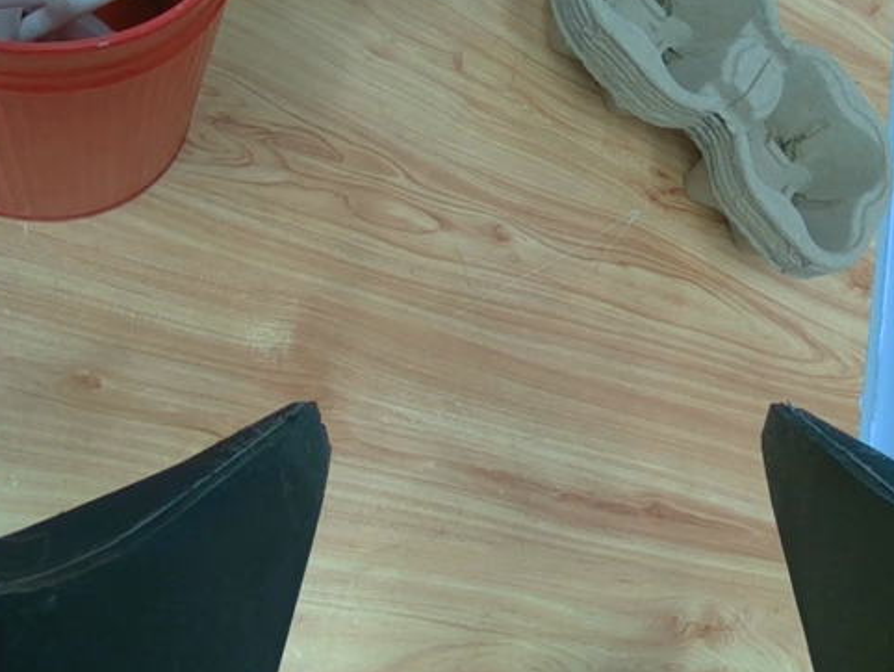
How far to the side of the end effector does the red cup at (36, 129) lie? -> 5.0 inches to the left
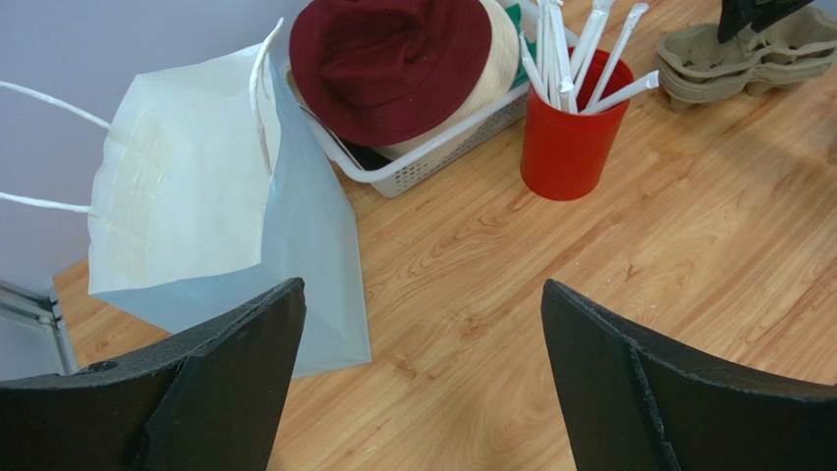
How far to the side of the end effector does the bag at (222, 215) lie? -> 8.6 inches to the left
